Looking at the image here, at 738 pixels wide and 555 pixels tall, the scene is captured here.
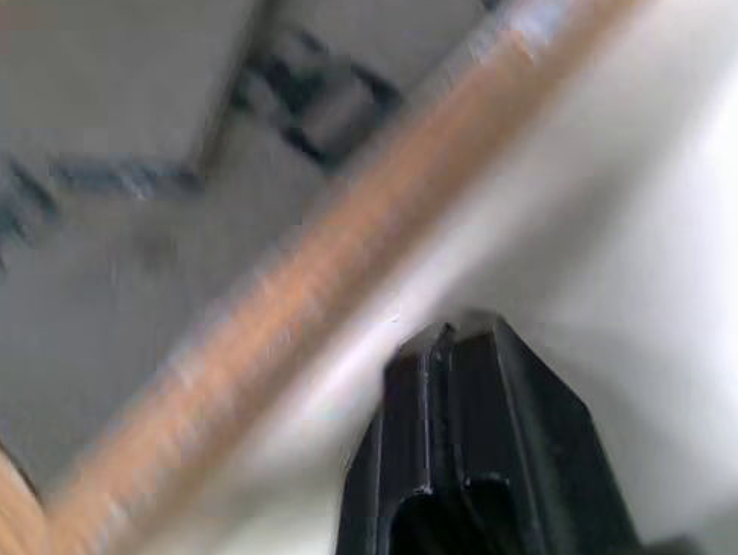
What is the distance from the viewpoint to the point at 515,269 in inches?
4.28

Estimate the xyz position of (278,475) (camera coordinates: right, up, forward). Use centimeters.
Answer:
(-1.7, -3.7, 11.0)

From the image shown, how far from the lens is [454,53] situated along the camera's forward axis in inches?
4.06

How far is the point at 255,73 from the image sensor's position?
0.114m

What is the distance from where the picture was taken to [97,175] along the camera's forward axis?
11.9cm

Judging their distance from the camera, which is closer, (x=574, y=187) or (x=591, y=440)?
(x=591, y=440)

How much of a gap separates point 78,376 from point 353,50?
0.246 ft

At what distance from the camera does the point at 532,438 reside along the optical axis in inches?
2.48

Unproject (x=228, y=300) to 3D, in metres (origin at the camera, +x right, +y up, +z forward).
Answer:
(-0.023, -0.004, 0.100)

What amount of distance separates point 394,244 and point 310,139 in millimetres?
25

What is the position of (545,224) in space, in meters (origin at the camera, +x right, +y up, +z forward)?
(0.033, 0.010, 0.111)

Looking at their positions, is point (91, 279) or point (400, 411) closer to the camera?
point (400, 411)

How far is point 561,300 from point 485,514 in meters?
0.052

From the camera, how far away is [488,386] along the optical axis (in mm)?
71

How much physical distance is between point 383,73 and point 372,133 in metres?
0.012

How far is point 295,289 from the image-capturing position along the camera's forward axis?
0.096 meters

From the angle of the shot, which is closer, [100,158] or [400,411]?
[400,411]

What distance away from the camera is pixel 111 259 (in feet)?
0.368

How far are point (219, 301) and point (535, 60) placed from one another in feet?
0.217

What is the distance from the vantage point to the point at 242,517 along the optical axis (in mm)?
109

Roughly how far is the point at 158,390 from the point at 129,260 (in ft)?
0.088
